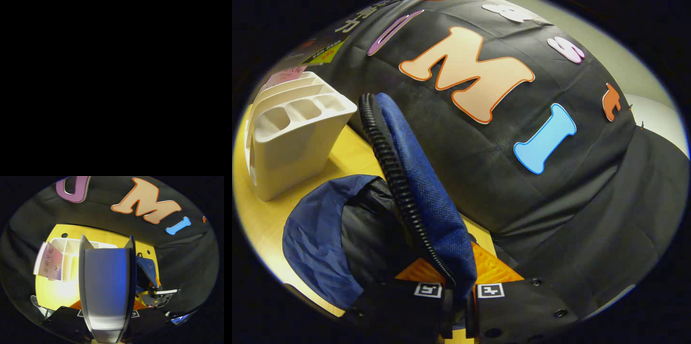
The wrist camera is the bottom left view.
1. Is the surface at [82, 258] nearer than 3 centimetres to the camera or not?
No.
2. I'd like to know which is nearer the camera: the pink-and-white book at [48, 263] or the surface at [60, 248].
the pink-and-white book at [48, 263]
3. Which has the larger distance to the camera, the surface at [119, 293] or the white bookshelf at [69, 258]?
The white bookshelf at [69, 258], I'd say.
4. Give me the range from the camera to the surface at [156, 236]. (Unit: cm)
55 centimetres.
